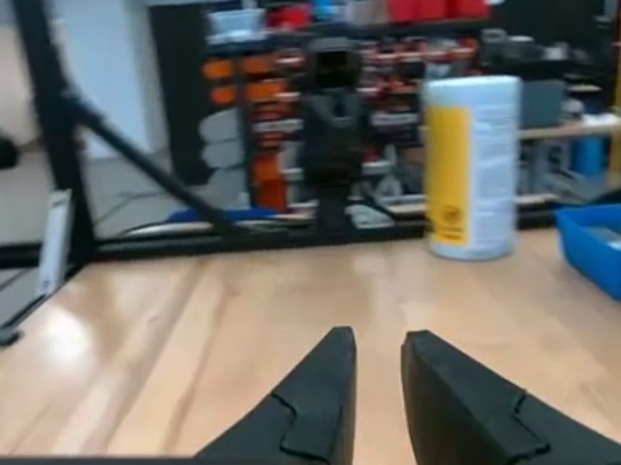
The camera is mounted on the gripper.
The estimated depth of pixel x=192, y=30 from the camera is 133.3 in.
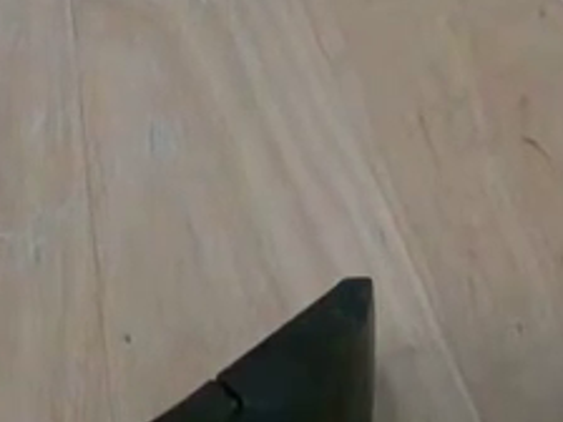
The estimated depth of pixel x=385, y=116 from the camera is 5.7 in.
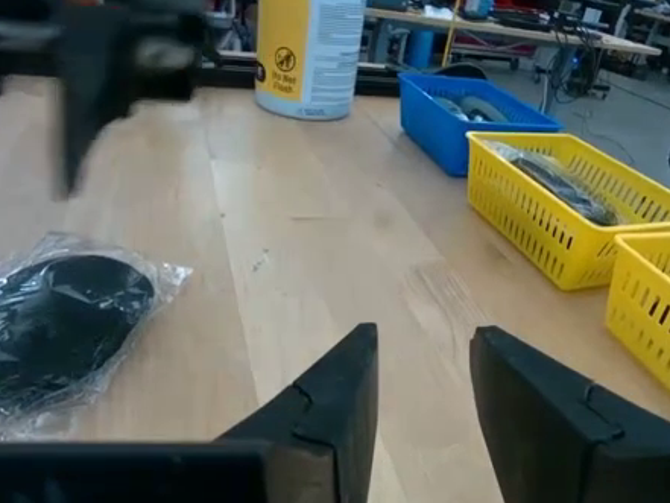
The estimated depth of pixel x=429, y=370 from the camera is 9.3 in.
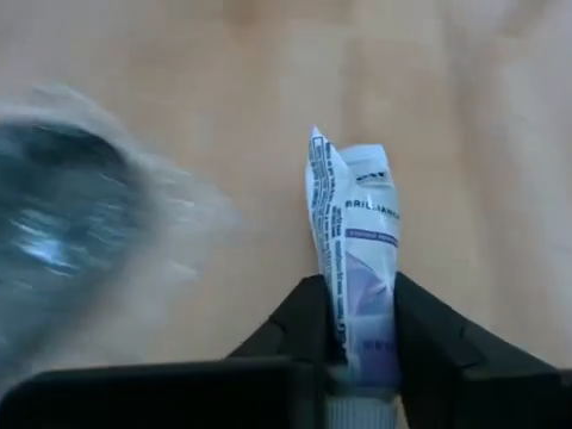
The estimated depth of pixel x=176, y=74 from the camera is 5.9 in.
